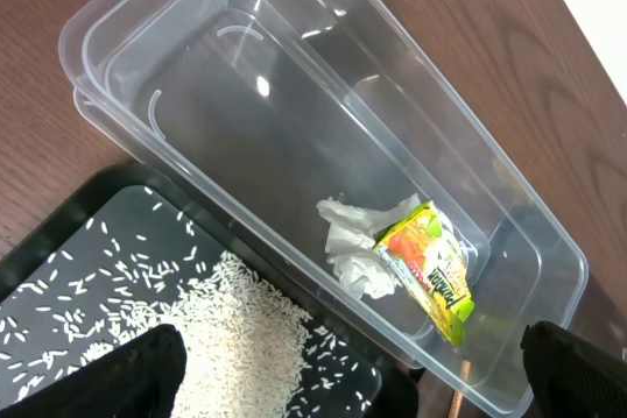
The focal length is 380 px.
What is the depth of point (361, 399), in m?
0.307
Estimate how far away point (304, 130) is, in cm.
28.4
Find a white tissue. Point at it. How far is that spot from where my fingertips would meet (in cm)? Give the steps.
Where the fingertips would meet: pixel (347, 343), depth ≈ 9.5 cm
White tissue: pixel (365, 276), depth ≈ 26.4 cm
Ahead = object depth - fingertip depth = 26.4 - 9.5 = 16.9 cm
Right of the fingertips ≈ 1.1 cm
Down from the fingertips ≈ 1.3 cm
Distance = √(ahead² + right² + down²) = √(16.9² + 1.1² + 1.3²) = 17.0 cm
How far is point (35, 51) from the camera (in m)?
0.215
